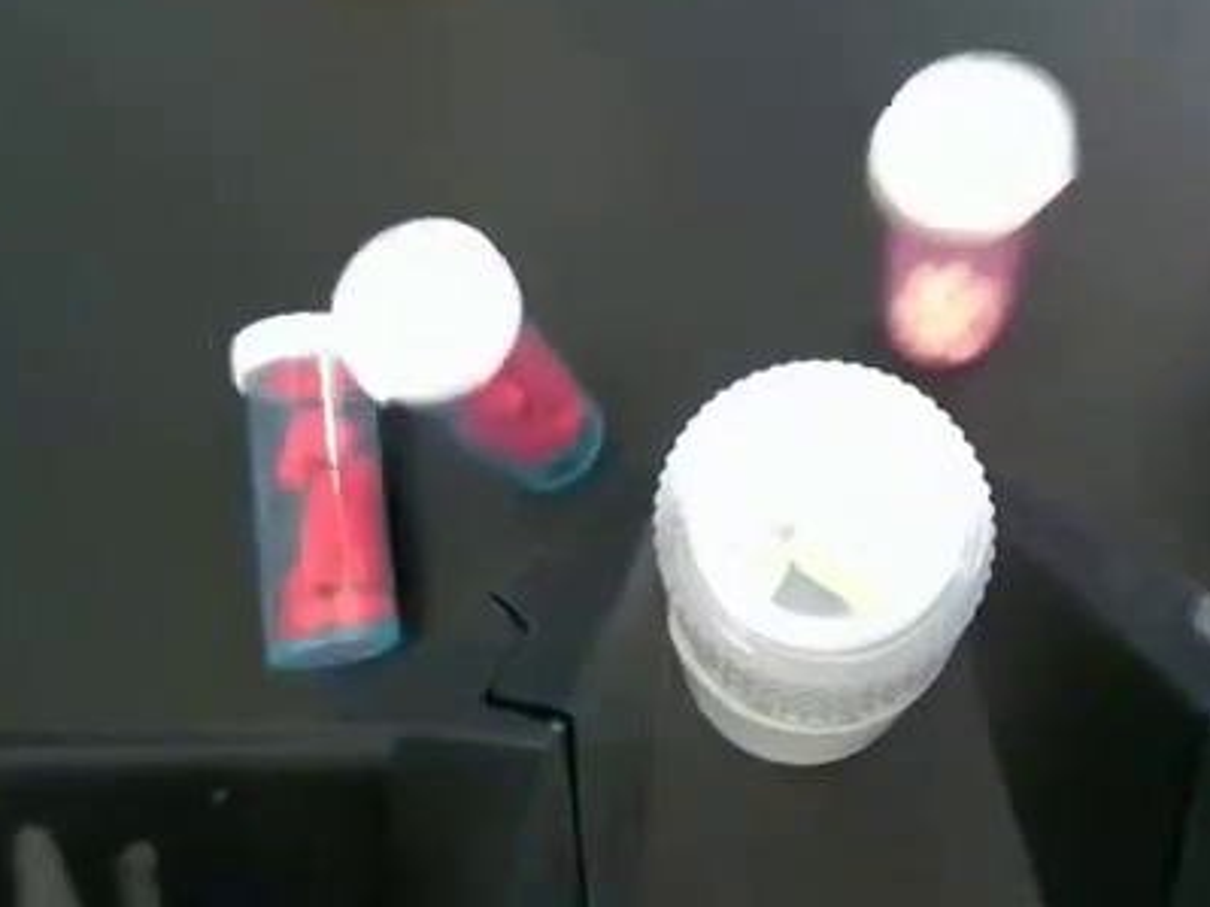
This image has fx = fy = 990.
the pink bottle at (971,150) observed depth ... 5.4 inches
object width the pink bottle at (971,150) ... 1.0 inches
